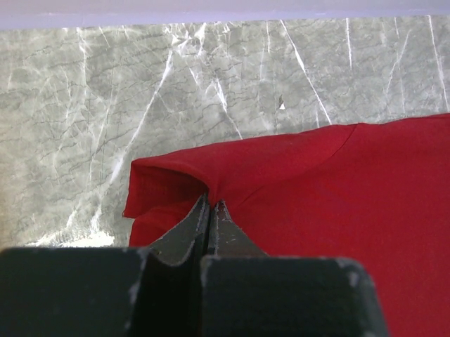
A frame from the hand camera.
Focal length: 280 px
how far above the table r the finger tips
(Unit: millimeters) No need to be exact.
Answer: The fingertips are 71 mm off the table.
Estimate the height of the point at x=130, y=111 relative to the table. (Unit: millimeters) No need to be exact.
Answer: Measured up from the table, the point at x=130, y=111 is at 0 mm.
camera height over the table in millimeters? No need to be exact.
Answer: The camera is 215 mm above the table.
